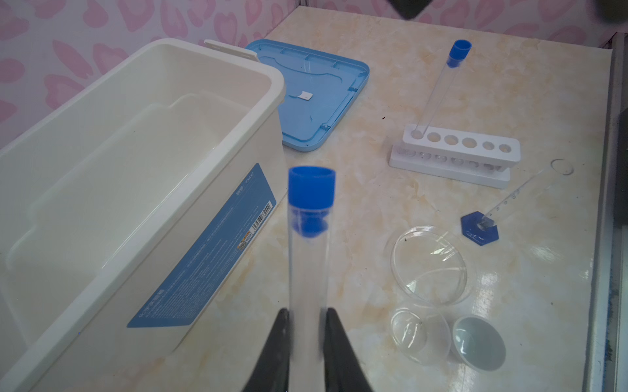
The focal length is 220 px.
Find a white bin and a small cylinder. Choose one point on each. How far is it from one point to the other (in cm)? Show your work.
White bin: pixel (121, 176), depth ≈ 31.8 cm
Small cylinder: pixel (310, 181), depth ≈ 6.4 cm
Difference across the image ≈ 26.9 cm
Depth difference = 31.8 − 6.4 = 25.4 cm
Distance = √(difference across the image² + depth difference²) = √(26.9² + 25.4²) = 37.0 cm
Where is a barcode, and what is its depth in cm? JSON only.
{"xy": [269, 204], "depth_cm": 31.4}
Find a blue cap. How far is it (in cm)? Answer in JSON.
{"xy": [461, 48], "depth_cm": 21.0}
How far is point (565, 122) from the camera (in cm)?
34.4
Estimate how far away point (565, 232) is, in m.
0.272
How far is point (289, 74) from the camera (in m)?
0.496
